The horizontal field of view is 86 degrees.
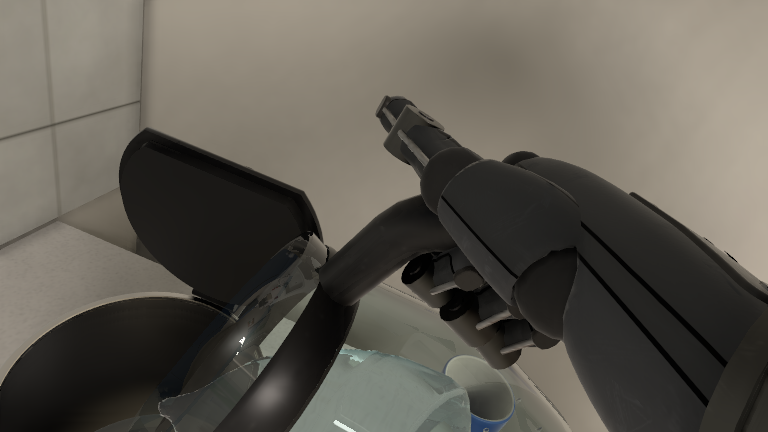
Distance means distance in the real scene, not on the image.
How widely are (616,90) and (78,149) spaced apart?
2.187 ft

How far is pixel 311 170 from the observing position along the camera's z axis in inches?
24.00

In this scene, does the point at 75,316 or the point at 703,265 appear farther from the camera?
the point at 75,316

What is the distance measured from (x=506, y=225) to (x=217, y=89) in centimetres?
59.3

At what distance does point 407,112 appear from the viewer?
12.3cm

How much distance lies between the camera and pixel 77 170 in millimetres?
549

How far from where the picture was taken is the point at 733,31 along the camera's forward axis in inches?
16.94

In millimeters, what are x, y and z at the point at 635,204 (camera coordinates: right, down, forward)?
(49, -2, 81)

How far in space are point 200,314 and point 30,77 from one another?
37.4 centimetres

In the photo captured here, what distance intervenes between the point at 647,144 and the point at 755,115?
0.106 meters

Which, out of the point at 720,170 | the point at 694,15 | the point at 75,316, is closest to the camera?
the point at 75,316

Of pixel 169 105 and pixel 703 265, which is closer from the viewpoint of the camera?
pixel 703 265

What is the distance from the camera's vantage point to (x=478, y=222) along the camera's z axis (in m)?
0.088

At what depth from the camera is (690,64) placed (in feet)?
1.480

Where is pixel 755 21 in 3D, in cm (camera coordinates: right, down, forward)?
(37.8, -19.8, 42.3)

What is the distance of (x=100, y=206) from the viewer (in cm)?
62.6

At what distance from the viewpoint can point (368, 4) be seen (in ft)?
1.621

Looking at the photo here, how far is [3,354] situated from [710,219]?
2.591 feet

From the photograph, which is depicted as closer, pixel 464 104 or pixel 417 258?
pixel 417 258

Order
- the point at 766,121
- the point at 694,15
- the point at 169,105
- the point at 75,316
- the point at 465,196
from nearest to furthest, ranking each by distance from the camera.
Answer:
1. the point at 465,196
2. the point at 75,316
3. the point at 694,15
4. the point at 766,121
5. the point at 169,105

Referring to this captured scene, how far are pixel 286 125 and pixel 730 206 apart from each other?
57.7 cm

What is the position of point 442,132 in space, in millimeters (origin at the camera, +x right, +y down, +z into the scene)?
(17, -24, 120)

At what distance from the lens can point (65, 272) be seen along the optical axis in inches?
19.42
